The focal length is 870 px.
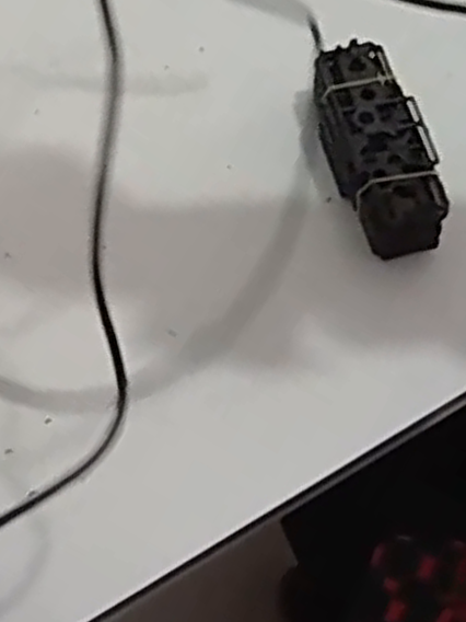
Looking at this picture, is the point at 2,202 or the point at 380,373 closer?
the point at 380,373

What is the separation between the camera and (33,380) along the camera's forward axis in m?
0.456

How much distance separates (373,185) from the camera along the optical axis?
457 millimetres

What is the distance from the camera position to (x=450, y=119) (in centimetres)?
52.1

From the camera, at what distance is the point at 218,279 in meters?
0.484

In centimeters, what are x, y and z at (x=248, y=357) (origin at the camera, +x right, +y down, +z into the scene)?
(0.9, 2.5, 46.2)

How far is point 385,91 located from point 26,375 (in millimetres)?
251

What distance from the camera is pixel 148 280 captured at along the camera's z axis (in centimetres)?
48.0

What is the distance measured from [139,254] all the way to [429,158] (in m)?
0.167

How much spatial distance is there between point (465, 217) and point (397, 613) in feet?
0.876

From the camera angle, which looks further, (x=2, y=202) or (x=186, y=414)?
(x=2, y=202)

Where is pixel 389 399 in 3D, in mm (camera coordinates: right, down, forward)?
(82, 46, 454)

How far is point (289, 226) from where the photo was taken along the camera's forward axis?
497 mm

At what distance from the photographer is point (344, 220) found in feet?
1.633

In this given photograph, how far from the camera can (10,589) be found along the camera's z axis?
42.3cm

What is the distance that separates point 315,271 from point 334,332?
0.037 metres

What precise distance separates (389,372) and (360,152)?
0.393ft

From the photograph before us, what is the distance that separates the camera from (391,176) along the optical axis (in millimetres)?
456

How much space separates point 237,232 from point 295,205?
37mm

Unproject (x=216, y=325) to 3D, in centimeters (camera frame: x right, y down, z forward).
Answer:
(-0.9, 0.8, 47.1)
